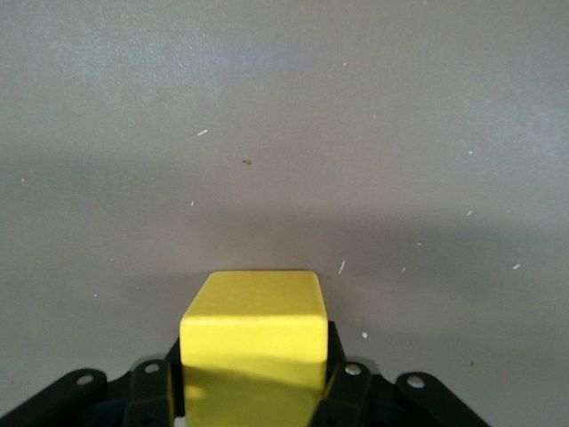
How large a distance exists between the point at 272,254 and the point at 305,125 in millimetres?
59

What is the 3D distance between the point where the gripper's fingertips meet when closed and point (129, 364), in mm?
69

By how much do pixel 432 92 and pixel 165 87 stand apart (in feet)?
0.371

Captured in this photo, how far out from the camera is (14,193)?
0.510ft

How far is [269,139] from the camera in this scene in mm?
149

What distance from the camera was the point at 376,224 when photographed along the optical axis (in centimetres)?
15.5

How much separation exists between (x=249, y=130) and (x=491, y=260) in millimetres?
124

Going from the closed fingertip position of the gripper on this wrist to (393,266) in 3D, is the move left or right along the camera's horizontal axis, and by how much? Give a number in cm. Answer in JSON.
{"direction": "right", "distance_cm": 6.0}

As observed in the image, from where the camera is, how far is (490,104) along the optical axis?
0.145 meters

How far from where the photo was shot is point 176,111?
0.148 m

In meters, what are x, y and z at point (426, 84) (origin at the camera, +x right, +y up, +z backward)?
(0.059, 0.055, -0.144)

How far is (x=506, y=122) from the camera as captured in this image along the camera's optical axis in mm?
146

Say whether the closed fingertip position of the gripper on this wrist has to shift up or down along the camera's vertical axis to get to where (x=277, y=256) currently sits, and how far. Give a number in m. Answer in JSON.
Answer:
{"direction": "up", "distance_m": 0.041}

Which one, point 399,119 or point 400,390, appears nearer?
point 400,390

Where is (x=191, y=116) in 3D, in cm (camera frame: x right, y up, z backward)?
(-4.1, 4.3, -14.8)

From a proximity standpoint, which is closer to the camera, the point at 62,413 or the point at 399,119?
the point at 62,413

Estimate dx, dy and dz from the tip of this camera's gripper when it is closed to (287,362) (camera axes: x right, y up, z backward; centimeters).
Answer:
(1.1, 1.0, 4.9)

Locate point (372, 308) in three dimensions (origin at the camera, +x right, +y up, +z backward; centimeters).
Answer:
(4.1, -4.4, -16.2)

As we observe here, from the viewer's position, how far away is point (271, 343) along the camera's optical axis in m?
0.114

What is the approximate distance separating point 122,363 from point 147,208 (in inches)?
3.16

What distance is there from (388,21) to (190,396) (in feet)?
0.529

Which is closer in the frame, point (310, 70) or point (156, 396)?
point (156, 396)

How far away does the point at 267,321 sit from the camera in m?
0.113

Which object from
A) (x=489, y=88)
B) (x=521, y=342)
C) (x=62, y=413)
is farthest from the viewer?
(x=521, y=342)

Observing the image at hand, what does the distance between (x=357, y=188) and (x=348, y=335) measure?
7.1cm

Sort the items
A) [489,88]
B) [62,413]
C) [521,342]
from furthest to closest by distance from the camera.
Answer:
[521,342], [489,88], [62,413]

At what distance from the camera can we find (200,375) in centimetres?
11.5
